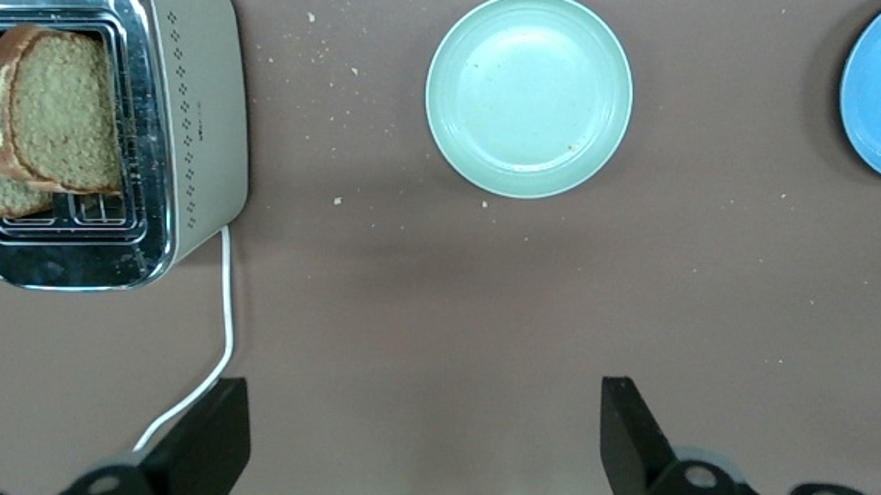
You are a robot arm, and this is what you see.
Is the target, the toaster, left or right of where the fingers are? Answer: Left
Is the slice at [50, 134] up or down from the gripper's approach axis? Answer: Up
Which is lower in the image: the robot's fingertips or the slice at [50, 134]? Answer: The robot's fingertips
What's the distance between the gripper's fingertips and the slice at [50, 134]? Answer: 351 mm
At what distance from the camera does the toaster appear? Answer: 422 mm
